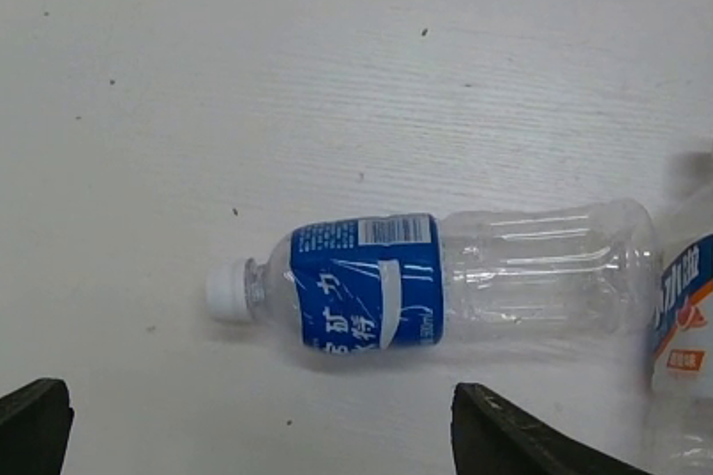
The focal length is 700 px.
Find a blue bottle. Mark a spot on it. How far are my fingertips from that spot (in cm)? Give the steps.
Where the fingertips would meet: at (256, 398), depth ≈ 14.9 cm
Blue bottle: at (438, 280), depth ≈ 31.3 cm
Ahead = object depth - fingertip depth = 31.3 - 14.9 = 16.4 cm
Right of the fingertips ≈ 7.6 cm
Down from the fingertips ≈ -3.5 cm
Distance = √(ahead² + right² + down²) = √(16.4² + 7.6² + (-3.5)²) = 18.4 cm
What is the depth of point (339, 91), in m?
0.382
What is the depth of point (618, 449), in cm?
35.9
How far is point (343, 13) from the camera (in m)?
0.383
